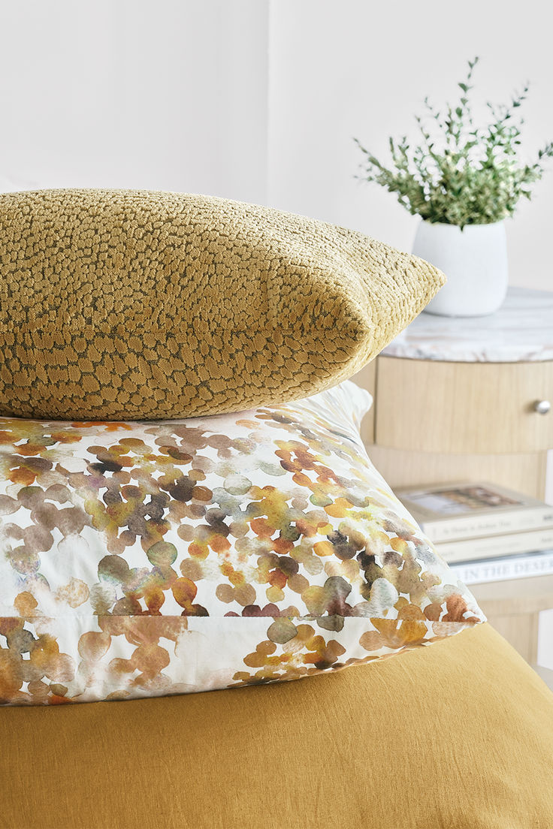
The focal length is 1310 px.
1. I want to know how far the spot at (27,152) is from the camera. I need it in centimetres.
Around 176.2 centimeters
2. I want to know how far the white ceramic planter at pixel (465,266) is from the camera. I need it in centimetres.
Around 179.4 centimeters
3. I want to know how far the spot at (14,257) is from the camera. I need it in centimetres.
Around 109.3 centimeters
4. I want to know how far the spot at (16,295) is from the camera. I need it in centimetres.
Around 108.3 centimeters
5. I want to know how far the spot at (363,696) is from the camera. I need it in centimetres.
Around 109.9 centimeters
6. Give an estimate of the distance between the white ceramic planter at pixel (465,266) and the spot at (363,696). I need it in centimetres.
Around 84.2 centimeters
